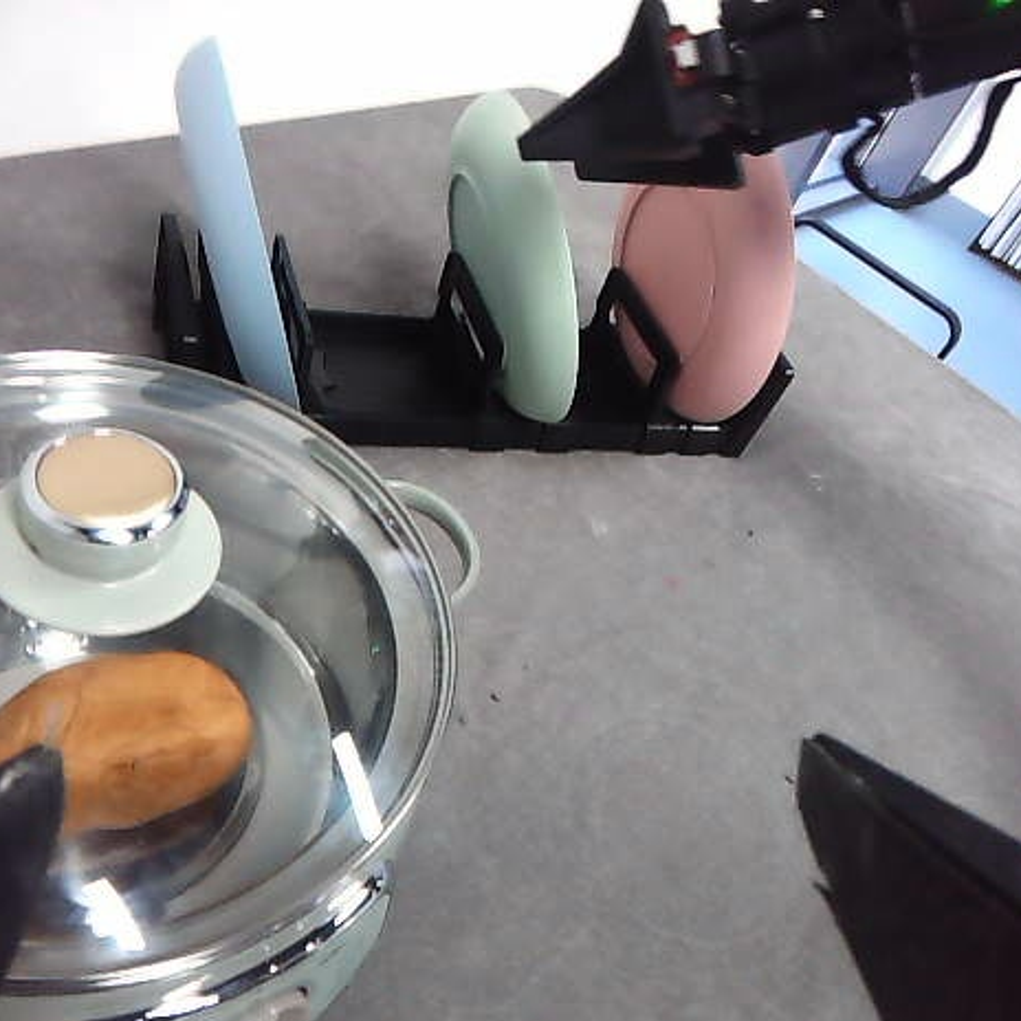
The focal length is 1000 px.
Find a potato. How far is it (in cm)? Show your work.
Location: (148, 731)
Edges: (83, 661), (138, 824)
Size in pixels = √((138 − 83)² + (824 − 661)²) = 172 px
True size ≈ 6.1 cm
Depth = focal length × true size ÷ size in pixels = 1000 × 6.1 ÷ 172 = 35.5 cm
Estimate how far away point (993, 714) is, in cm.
62.3
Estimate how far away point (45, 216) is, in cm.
70.0
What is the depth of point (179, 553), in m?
0.304
